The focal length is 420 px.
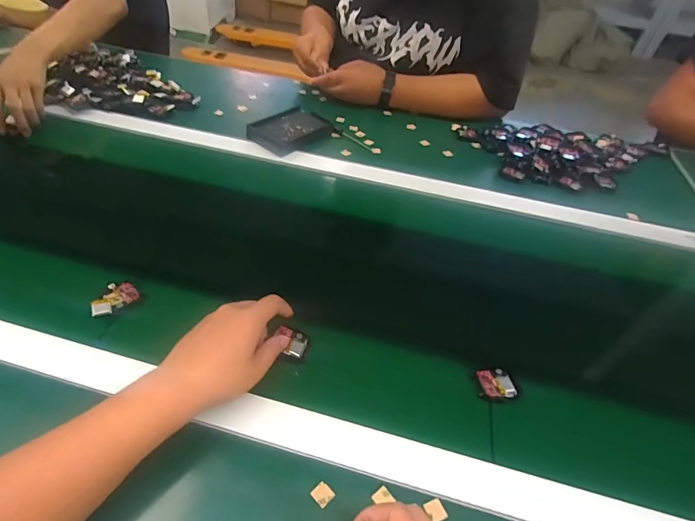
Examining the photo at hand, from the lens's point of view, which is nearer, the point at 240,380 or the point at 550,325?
the point at 240,380

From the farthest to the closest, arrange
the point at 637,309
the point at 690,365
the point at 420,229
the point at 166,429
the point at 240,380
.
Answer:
the point at 420,229
the point at 637,309
the point at 690,365
the point at 240,380
the point at 166,429

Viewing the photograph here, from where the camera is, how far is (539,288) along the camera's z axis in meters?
1.018

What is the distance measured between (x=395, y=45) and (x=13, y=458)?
3.121 feet

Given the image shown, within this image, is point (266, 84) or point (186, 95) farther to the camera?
point (266, 84)

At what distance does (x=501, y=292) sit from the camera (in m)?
1.063

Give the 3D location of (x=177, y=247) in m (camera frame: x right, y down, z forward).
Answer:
(-0.710, -0.054, 1.693)

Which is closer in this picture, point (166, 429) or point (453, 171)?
point (166, 429)

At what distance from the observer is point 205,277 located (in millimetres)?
1738

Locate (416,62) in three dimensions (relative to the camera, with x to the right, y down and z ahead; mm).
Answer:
(142, -420, 913)

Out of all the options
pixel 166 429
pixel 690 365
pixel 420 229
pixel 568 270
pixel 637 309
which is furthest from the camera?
pixel 420 229

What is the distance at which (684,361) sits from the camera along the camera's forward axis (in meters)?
0.777

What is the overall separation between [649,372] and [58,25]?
1214 millimetres

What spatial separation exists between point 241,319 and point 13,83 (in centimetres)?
59.3

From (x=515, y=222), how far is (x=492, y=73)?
0.355 meters

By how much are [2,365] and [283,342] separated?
0.290 meters

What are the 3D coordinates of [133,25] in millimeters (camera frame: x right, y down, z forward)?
(-534, -587, 1004)

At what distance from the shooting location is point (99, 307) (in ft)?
1.429

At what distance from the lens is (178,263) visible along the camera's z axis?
1.706 m

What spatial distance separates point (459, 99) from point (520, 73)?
0.113 meters

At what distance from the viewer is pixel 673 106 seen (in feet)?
3.382

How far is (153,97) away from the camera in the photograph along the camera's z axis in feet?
2.508

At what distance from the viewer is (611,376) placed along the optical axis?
880 millimetres
